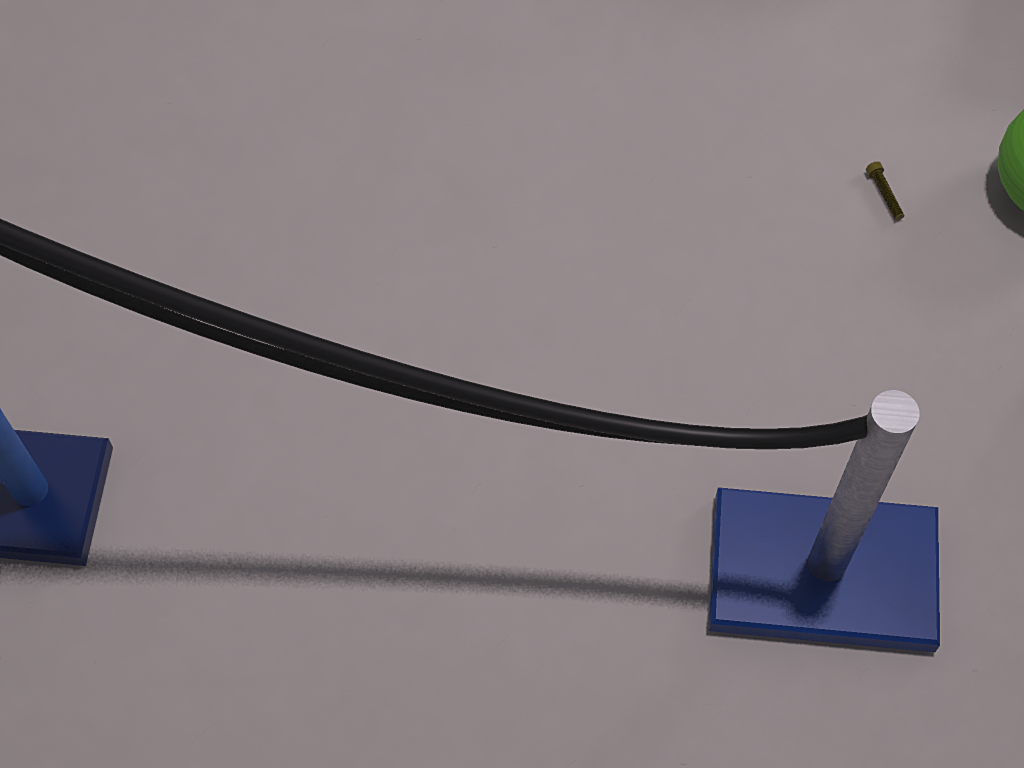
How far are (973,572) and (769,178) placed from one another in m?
0.251

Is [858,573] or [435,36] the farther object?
[435,36]

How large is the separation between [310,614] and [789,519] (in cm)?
24.3

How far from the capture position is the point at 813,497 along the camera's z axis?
0.840 metres

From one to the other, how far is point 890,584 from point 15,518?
0.435 meters

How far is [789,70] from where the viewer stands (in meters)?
0.978

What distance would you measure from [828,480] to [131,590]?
0.357m

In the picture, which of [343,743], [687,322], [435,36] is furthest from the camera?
[435,36]

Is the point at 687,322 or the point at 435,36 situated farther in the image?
the point at 435,36

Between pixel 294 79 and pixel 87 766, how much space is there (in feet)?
1.344

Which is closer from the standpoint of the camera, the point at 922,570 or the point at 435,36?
the point at 922,570

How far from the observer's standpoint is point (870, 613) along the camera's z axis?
812mm

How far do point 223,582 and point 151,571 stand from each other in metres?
0.037

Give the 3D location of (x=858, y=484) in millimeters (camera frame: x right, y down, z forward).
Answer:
(148, 43, 718)

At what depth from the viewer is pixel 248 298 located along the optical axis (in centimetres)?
91.1

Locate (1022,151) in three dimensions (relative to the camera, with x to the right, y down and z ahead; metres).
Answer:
(0.272, -0.124, 0.891)

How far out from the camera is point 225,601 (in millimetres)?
833

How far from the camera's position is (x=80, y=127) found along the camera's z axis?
3.161 feet

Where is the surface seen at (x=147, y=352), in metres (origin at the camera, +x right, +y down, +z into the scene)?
(-0.195, -0.017, 0.897)

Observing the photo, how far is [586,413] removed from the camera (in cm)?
70.3

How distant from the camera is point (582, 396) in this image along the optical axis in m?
0.883

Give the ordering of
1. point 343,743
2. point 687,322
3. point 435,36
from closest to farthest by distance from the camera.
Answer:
point 343,743, point 687,322, point 435,36

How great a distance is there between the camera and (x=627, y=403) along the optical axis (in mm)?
881
